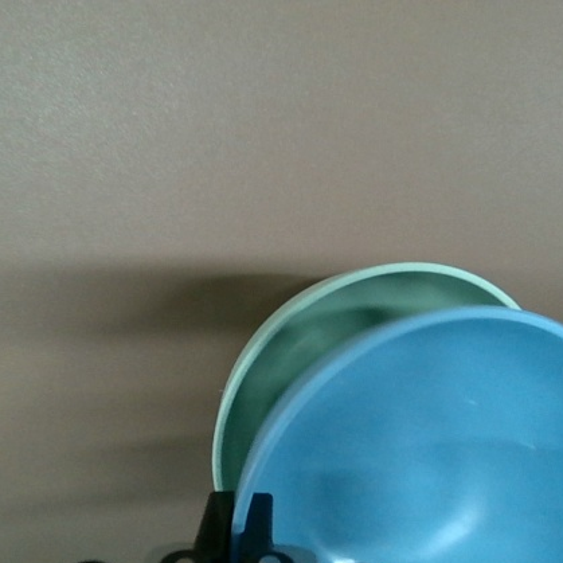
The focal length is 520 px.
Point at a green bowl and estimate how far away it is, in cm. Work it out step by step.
Location: (344, 305)
Endpoints: (216, 423), (458, 268)
Span in pixels = √((458 − 216)² + (423 − 268)²) = 287 px
Real span ≈ 11.5 cm
Depth = focal length × real span ÷ span in pixels = 520 × 11.5 ÷ 287 = 20.8 cm
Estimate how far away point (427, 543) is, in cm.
19.7
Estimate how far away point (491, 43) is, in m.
0.21
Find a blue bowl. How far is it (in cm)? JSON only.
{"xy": [470, 453], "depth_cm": 19.4}
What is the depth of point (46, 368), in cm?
20.5
